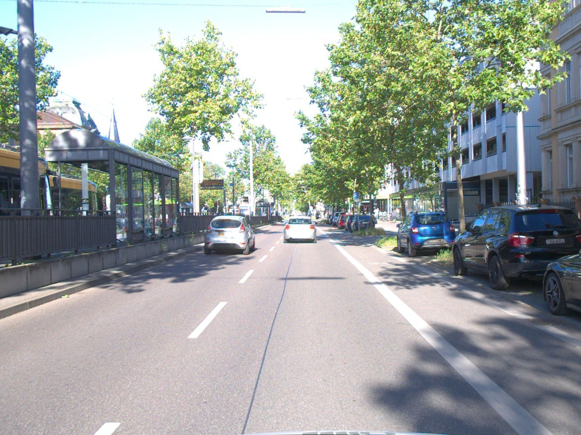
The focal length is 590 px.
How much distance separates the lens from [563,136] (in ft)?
93.7

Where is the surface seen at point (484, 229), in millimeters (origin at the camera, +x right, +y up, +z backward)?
(4337, -262, -12902)

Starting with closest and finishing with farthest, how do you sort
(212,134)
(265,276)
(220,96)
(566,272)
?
1. (566,272)
2. (265,276)
3. (220,96)
4. (212,134)

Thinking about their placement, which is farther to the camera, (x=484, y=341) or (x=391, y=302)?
(x=391, y=302)

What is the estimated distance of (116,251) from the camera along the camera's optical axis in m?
15.7

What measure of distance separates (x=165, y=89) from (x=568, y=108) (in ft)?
67.9

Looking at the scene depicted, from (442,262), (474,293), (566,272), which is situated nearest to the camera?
(566,272)

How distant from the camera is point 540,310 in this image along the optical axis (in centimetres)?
934

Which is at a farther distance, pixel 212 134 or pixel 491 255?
pixel 212 134

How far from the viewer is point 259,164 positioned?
71.2 m

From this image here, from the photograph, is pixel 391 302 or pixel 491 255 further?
pixel 491 255

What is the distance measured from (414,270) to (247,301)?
22.3ft

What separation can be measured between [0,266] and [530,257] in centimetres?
952

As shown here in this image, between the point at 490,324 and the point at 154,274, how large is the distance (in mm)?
9113

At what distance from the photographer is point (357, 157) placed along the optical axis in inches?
1024

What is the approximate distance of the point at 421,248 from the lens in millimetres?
21394

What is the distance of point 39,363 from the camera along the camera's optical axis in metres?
6.14

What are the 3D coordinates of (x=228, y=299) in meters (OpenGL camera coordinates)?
(-1.12, -1.41, -10.59)

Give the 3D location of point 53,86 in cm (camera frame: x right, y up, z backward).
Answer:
(-1392, 740, -3519)

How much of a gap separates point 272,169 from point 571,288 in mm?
64481

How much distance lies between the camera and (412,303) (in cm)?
1007

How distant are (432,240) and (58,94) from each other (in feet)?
75.2

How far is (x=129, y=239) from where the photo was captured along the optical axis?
57.6 ft
